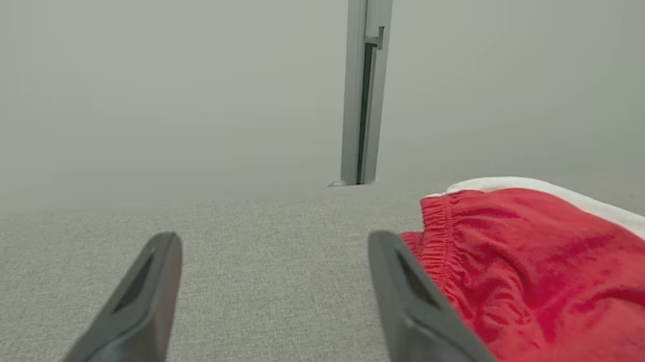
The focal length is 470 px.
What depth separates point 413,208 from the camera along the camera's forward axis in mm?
458

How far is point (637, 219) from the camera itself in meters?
0.30

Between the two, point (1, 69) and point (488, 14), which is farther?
point (488, 14)

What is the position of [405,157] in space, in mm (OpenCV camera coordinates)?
(146, -40, 866)

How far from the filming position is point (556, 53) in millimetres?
830

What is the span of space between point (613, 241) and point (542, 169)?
0.68 meters

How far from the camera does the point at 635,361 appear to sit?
21.8 centimetres

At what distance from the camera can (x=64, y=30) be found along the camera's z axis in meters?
0.69

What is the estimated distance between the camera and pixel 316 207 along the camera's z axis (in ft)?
1.51

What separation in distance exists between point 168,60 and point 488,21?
1.682ft

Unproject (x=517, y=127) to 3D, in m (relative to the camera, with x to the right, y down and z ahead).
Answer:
(0.345, -0.094, 0.874)

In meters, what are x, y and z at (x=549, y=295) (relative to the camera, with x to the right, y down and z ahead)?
(0.119, 0.061, 0.253)

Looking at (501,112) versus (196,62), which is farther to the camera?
(501,112)

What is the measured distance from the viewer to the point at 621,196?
19.81 inches

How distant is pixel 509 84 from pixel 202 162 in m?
0.54

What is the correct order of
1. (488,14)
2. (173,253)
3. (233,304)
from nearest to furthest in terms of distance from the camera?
(173,253)
(233,304)
(488,14)

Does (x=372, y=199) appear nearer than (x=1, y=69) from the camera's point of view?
Yes

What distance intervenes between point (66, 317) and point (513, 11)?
2.543 ft

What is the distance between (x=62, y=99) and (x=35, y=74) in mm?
52

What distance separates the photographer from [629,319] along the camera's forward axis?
23.4 centimetres

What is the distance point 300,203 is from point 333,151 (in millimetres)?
379

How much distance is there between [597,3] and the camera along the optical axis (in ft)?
2.65

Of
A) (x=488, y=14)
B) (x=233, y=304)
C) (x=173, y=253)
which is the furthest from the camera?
(x=488, y=14)
